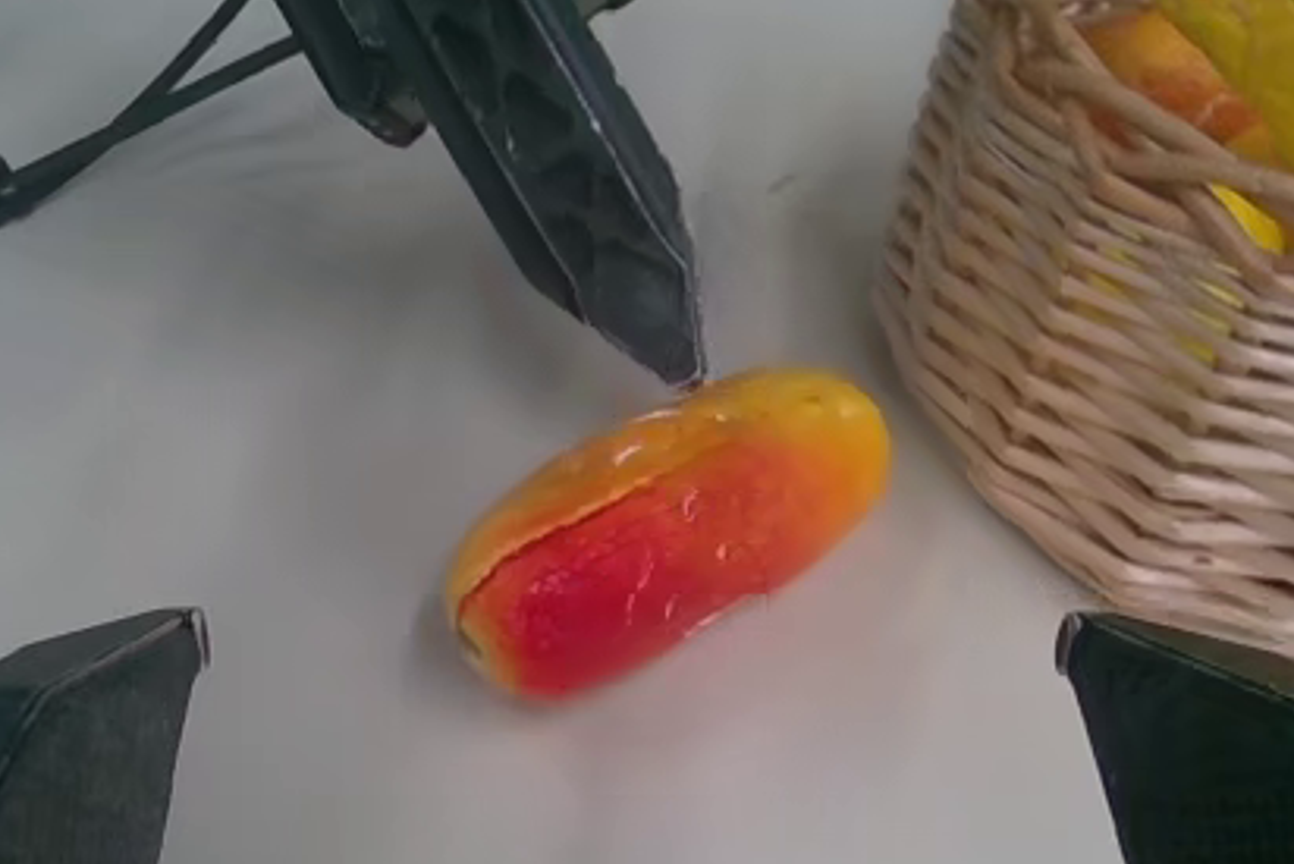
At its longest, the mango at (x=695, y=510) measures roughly 9.8 centimetres.
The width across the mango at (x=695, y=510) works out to 4.1 centimetres.
